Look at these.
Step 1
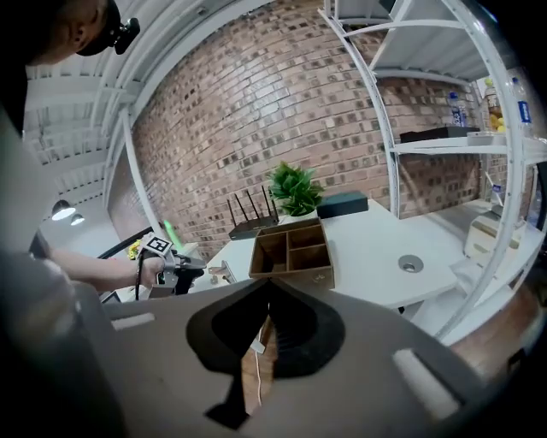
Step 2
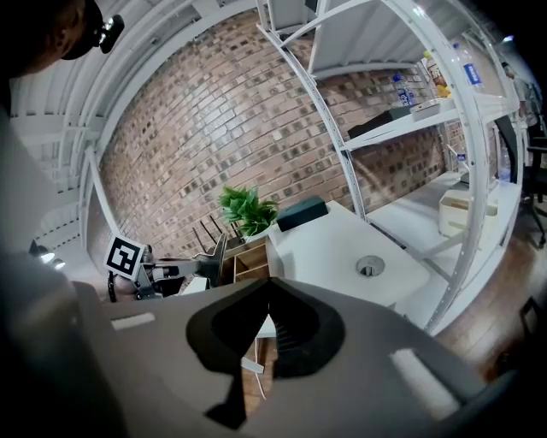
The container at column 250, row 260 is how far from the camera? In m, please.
0.338 m.
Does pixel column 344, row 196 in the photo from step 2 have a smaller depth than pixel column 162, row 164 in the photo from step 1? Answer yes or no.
Yes.
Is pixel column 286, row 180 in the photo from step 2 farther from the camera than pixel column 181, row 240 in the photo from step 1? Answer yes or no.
No.
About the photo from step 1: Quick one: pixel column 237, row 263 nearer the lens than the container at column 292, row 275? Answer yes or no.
No.
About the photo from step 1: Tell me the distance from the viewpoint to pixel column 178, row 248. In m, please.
0.804 m.
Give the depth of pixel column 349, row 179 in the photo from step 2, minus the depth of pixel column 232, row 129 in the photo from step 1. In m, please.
-0.114 m.
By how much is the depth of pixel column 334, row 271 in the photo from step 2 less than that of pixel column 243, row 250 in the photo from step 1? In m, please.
0.281 m.
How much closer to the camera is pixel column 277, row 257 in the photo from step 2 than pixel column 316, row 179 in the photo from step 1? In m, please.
0.314 m.
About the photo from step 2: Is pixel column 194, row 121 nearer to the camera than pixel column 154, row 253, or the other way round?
Pixel column 194, row 121.
